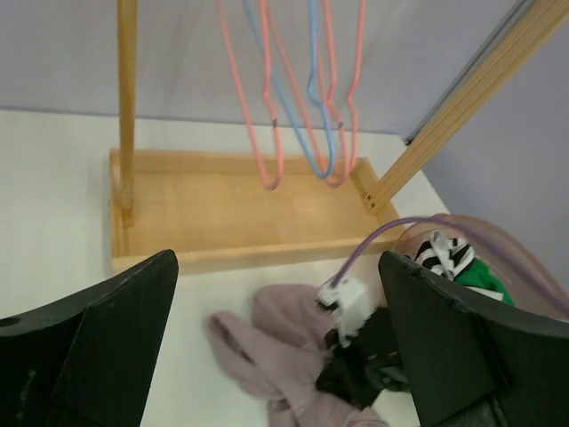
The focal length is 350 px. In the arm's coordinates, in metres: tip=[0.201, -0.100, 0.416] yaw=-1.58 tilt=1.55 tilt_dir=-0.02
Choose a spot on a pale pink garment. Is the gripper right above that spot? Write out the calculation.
Pale pink garment: at (273, 356)
Spot straight below the gripper: (180, 417)
Offset right in the image ≈ 0.114 m
Offset up in the image ≈ 0.081 m
Image right, in the arm's axes = (cos(yaw), sin(yaw)) = (cos(-1.58), sin(-1.58)) = (-0.009, -1.000)
Image up, in the arm's axes = (-sin(yaw), cos(yaw)) = (1.000, -0.009)
Move = offset right × image right + offset up × image up = 0.114 × (-0.009, -1.000) + 0.081 × (1.000, -0.009) = (0.080, -0.115) m
Goal = tip + move = (0.201, -0.100) + (0.080, -0.115) = (0.281, -0.215) m
Length of the move = √(0.080² + (-0.115)²) = 0.140 m
Lined up (within 0.02 m)? 0.140 ≥ 0.02, so no
